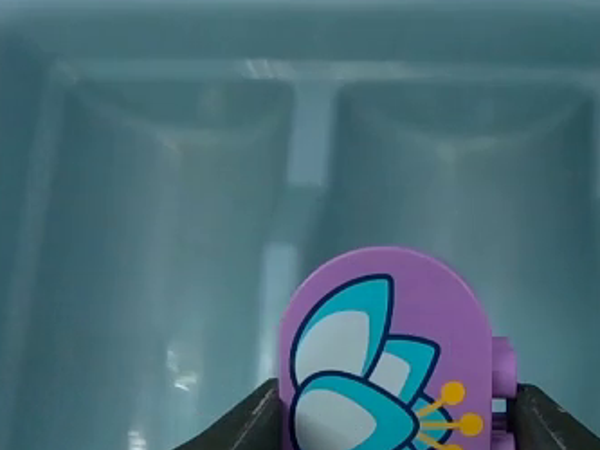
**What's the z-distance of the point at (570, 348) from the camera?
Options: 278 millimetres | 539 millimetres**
278 millimetres

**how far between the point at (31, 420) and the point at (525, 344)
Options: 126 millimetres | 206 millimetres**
206 millimetres

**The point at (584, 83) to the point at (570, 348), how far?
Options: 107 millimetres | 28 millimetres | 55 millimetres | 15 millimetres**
107 millimetres

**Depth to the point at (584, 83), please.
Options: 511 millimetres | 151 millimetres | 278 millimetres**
278 millimetres

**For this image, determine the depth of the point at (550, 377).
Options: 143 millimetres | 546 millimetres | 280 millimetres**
280 millimetres

